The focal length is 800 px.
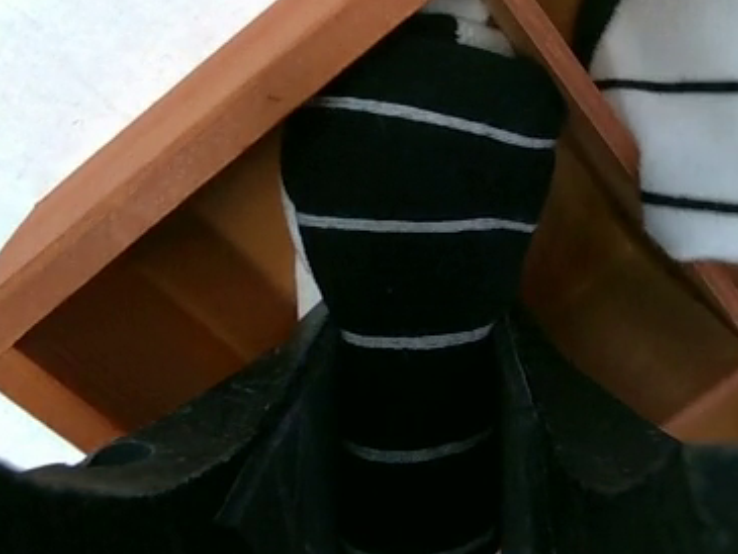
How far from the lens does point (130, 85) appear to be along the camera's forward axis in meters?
0.15

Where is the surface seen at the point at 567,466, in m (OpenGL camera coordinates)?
(0.017, -0.016, -0.069)

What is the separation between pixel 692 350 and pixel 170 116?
9.7 centimetres

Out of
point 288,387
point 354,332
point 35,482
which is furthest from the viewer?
point 354,332

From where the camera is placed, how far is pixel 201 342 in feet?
0.52

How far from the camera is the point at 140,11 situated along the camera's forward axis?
14.0 centimetres

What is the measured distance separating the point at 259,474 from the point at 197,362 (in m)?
0.08

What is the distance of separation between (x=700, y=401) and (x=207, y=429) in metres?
0.09

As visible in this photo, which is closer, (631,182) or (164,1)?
(631,182)

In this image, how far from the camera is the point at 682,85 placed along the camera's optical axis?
107mm

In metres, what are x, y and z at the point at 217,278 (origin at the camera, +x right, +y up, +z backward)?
(-0.029, 0.000, -0.161)

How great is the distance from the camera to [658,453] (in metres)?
0.07

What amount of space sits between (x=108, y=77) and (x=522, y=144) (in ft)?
0.25

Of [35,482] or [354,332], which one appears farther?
[354,332]

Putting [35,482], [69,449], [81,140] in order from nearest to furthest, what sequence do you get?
[35,482], [81,140], [69,449]

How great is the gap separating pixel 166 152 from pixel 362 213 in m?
0.03

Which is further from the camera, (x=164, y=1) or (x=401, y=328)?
(x=164, y=1)

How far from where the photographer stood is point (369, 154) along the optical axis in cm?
11.1

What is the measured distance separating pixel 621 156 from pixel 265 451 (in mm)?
64

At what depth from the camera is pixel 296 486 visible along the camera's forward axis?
89 millimetres

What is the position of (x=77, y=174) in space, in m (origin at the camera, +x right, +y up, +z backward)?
(-0.051, 0.018, -0.145)

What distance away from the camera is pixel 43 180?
6.00 inches

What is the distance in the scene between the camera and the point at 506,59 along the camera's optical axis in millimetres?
112
